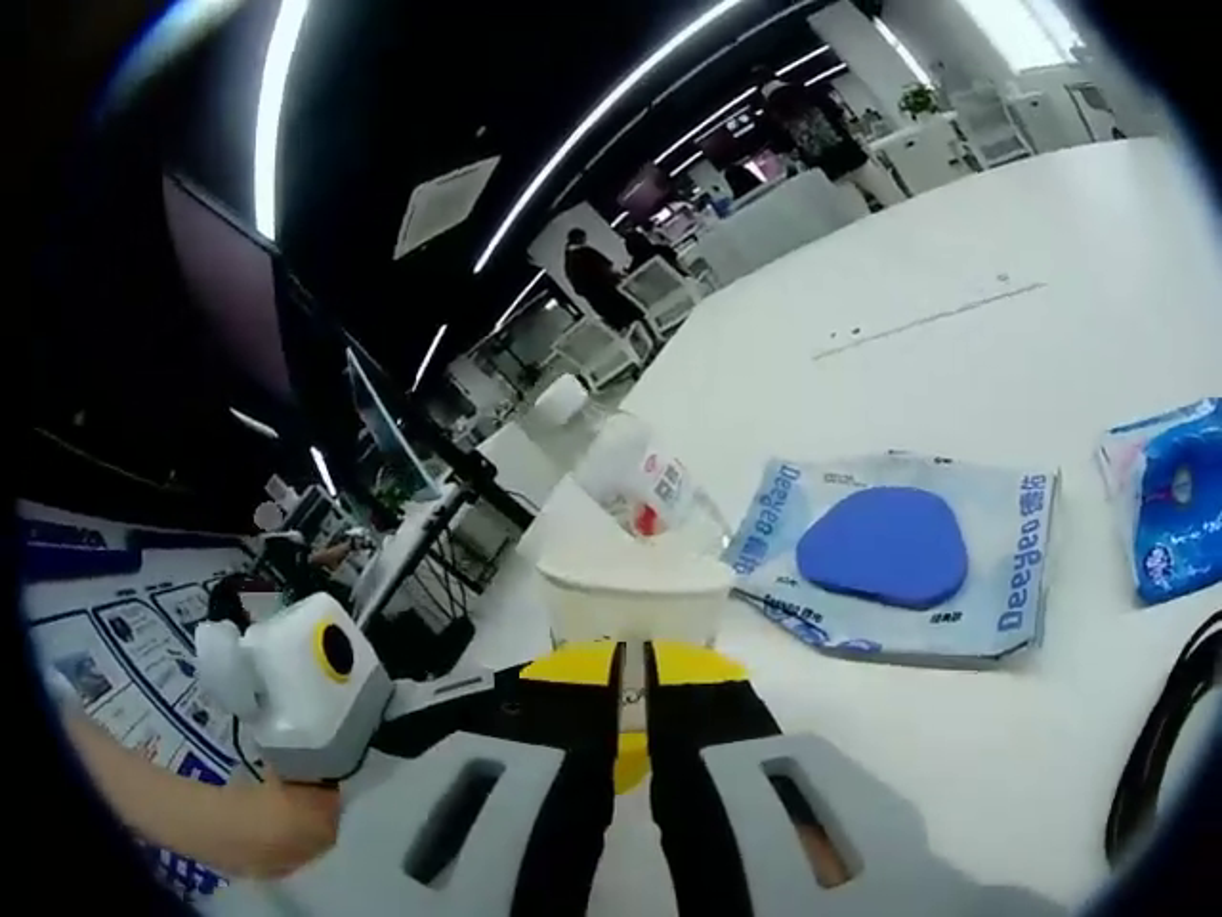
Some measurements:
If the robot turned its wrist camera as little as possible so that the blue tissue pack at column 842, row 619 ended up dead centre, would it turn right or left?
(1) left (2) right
2
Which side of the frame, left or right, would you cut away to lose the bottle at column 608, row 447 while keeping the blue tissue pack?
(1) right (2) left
2
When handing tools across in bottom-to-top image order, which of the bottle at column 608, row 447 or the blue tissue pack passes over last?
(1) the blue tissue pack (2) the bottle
2
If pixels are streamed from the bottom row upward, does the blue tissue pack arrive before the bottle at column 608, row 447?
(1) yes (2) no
1
